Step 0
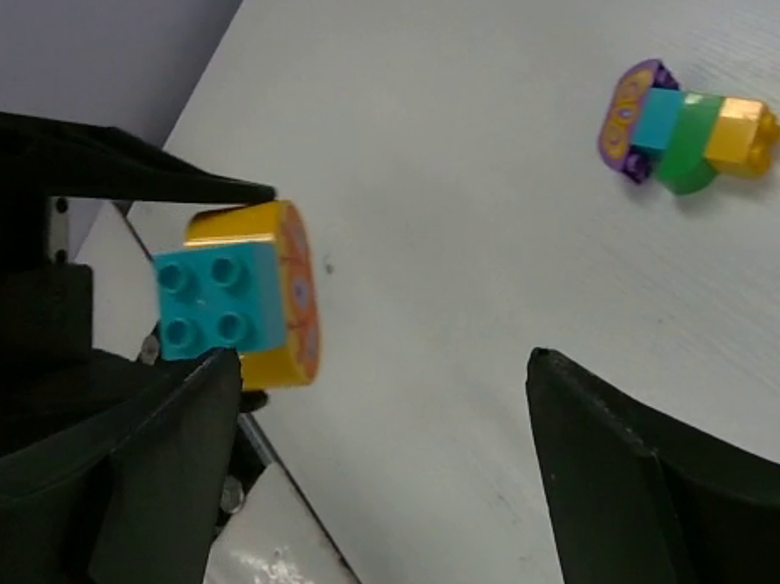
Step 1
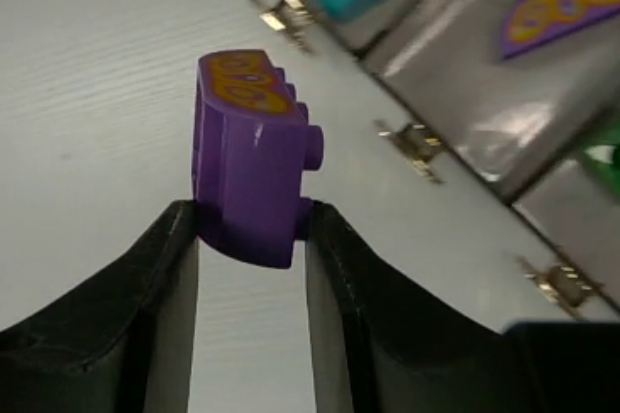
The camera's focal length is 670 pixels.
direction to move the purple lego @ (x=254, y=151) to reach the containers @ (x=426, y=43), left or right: right
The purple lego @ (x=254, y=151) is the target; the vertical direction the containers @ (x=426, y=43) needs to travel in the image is down.
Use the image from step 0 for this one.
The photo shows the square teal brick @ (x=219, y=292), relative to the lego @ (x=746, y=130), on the left.
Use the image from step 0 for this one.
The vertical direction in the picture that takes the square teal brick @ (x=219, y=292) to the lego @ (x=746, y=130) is up.
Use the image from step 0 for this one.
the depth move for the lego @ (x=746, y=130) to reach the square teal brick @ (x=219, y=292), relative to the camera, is closer
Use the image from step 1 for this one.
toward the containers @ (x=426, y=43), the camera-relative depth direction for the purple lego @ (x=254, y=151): farther
